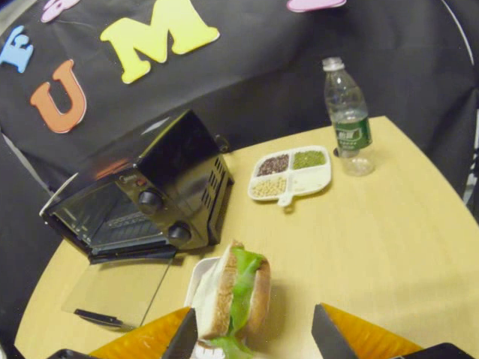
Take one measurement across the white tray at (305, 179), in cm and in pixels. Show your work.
Actual size ≈ 16.2 cm
Opposite edges: (248, 186), (330, 168)
Size in the image = √((330 − 248)² + (186 − 168)²) = 84 px
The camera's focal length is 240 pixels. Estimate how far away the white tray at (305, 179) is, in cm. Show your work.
Distance from the camera = focal length × actual size ÷ size in the image = 240 × 16.2 ÷ 84 = 46.3 cm
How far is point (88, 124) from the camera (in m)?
0.74
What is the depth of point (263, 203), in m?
0.43
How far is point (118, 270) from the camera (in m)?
0.46
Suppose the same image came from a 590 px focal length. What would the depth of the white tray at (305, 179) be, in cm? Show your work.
Distance from the camera = focal length × actual size ÷ size in the image = 590 × 16.2 ÷ 84 = 113.8 cm
